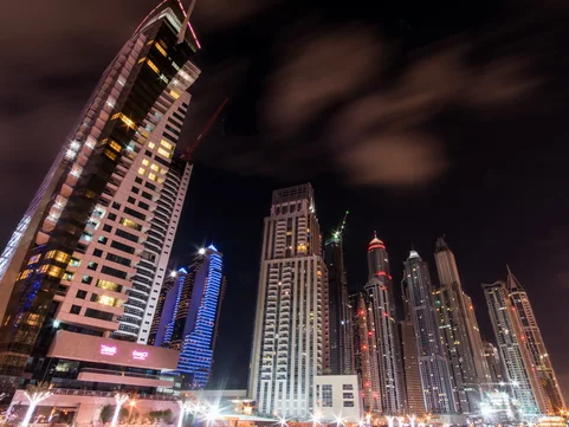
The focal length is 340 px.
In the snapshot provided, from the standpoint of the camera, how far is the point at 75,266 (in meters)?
70.6

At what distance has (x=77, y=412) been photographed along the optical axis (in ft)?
204

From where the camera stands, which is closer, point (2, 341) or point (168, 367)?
point (2, 341)

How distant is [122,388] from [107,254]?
2790cm

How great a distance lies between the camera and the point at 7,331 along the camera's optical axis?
6159 cm

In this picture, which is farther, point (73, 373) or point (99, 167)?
point (99, 167)

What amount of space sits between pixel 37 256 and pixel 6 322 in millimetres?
13174

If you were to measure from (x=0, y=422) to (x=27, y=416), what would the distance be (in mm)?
6327

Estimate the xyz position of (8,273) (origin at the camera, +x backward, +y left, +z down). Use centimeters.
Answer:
(-6750, 5427, 1186)

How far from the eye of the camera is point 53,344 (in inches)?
2472

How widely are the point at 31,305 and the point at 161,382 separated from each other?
31101 millimetres

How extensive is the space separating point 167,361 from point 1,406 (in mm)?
29142

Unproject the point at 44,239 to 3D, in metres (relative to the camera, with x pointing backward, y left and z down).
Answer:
(-72.29, 50.65, 5.48)

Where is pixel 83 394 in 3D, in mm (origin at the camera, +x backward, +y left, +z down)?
(-63592, 37223, 33463)

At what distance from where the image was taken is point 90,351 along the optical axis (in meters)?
65.7

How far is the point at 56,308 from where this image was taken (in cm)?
6625

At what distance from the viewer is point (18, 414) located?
56.7 metres

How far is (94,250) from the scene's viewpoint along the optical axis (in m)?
73.8

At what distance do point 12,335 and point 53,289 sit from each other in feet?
31.3

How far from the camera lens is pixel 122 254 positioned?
77342 mm

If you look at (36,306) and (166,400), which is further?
(166,400)
